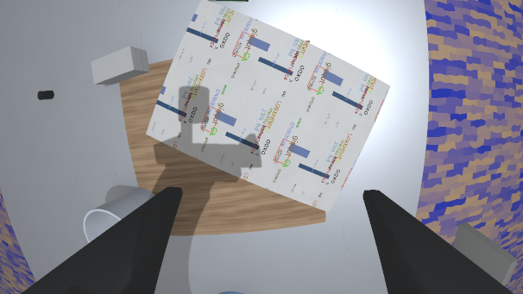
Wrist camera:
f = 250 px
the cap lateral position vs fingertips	387 millimetres to the left.
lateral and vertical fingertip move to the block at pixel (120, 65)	197 millimetres to the left, then 14 millimetres up.
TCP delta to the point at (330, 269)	95 millimetres to the right, then 327 millimetres down, then 154 millimetres forward.
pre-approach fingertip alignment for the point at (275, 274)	1 millimetre to the right, then 329 millimetres down.
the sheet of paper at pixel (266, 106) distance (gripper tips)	244 millimetres.
